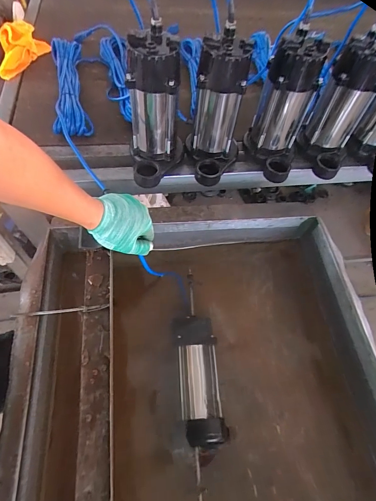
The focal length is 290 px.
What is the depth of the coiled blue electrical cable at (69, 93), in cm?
70.5
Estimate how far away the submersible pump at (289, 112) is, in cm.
58.0
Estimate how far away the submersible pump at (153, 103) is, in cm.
55.5
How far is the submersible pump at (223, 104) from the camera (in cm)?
56.4
